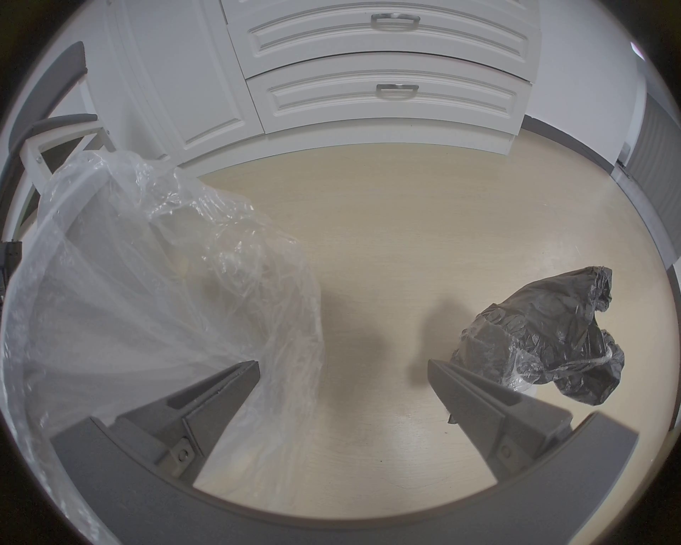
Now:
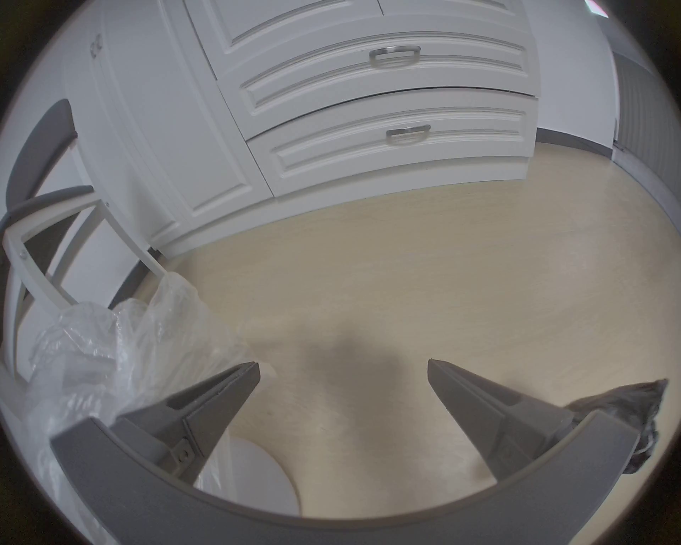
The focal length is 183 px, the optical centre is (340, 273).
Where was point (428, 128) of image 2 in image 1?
[416, 88]
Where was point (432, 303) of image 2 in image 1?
[387, 226]
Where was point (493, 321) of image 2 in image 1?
[439, 247]
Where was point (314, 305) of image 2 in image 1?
[287, 221]
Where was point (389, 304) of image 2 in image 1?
[350, 222]
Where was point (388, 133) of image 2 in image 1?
[379, 87]
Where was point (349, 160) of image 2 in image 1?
[339, 106]
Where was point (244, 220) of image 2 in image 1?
[234, 154]
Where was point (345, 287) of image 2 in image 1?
[316, 208]
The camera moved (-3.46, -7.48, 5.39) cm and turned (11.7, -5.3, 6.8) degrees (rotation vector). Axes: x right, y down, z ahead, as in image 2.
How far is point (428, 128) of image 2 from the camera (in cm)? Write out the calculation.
In image 1: (416, 88)
Lens distortion: too large to triangulate
Depth ≈ 33.9 cm
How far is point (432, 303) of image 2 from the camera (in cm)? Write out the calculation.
In image 1: (387, 226)
Lens distortion: too large to triangulate
Depth ≈ 25.5 cm
